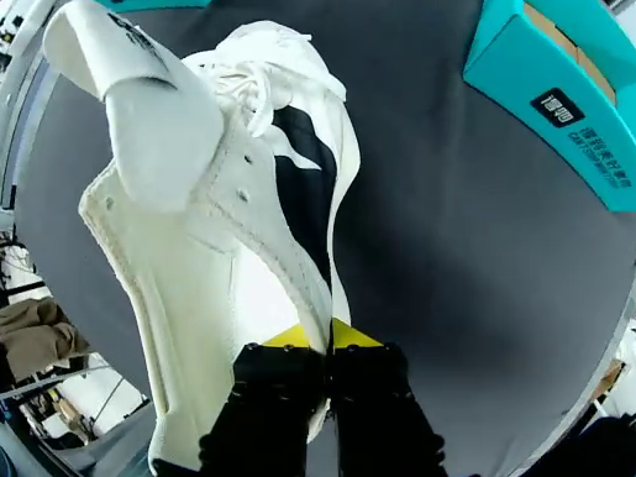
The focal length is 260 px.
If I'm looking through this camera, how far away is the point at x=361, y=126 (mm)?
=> 259 millimetres
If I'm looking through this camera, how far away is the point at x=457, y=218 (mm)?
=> 258 millimetres
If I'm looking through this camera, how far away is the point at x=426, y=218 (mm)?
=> 262 millimetres
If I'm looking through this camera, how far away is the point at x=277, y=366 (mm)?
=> 79 millimetres
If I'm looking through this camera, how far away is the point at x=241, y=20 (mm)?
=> 258 millimetres
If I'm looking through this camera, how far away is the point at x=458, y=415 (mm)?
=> 281 millimetres
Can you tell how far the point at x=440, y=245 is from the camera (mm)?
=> 263 millimetres
